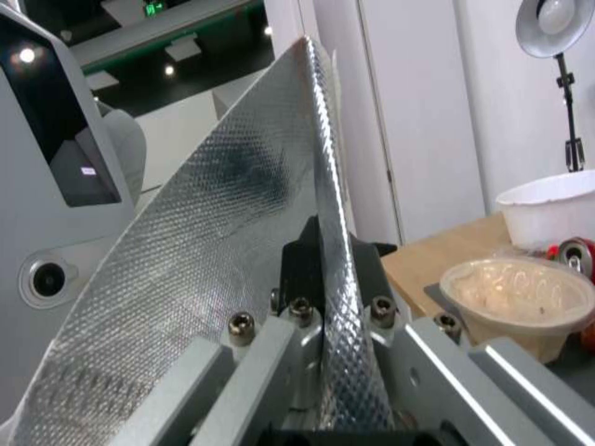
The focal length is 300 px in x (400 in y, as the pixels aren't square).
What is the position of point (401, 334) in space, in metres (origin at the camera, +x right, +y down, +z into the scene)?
(0.029, 0.023, 0.085)

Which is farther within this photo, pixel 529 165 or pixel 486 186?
pixel 486 186

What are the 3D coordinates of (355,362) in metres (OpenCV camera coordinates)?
(0.016, 0.030, 0.087)

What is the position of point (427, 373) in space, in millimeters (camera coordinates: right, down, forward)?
(32, 28, 75)

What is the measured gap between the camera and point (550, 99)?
943 mm

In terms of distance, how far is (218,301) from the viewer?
0.504ft

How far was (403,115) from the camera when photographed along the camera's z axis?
1282mm

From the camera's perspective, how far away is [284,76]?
14.7 cm

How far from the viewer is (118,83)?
4961mm

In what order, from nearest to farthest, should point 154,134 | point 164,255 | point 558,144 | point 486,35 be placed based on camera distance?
point 164,255 < point 558,144 < point 486,35 < point 154,134

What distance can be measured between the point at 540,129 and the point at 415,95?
454 mm

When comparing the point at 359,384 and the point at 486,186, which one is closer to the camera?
the point at 359,384

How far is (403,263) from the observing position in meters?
0.822

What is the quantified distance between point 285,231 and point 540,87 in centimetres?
118.0

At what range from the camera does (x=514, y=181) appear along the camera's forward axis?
117.5cm

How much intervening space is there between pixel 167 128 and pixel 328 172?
342.8 cm

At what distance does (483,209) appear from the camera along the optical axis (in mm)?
1343

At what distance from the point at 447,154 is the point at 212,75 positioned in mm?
4656

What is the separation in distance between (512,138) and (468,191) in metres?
0.249

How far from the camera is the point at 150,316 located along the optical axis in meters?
0.137

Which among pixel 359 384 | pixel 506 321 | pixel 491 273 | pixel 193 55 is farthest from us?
pixel 193 55

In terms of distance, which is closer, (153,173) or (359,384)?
(359,384)

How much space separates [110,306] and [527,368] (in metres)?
0.148
